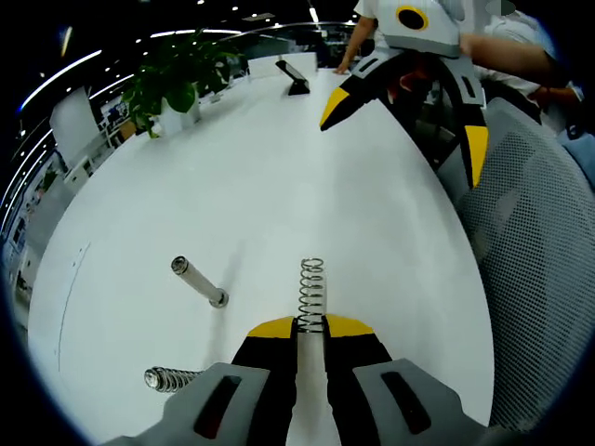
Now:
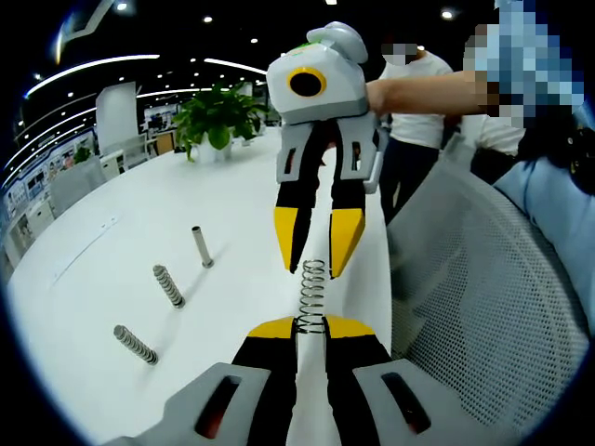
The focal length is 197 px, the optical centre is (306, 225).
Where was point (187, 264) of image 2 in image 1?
[188, 305]
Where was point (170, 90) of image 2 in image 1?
[122, 78]
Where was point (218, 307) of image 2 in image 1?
hidden
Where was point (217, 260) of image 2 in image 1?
[232, 287]
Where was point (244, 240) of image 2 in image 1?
[262, 235]
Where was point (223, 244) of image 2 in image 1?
[231, 253]
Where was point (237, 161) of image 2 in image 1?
[210, 120]
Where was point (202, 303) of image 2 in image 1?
hidden
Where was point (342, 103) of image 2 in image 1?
moved
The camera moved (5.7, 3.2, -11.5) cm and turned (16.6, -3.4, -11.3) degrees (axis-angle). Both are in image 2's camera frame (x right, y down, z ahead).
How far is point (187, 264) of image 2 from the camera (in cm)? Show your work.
In image 1: (188, 305)
Lens distortion: too large to triangulate
Depth ≈ 23.9 cm
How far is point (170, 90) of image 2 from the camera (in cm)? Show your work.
In image 1: (122, 78)
Lens distortion: too large to triangulate
Depth ≈ 388.9 cm
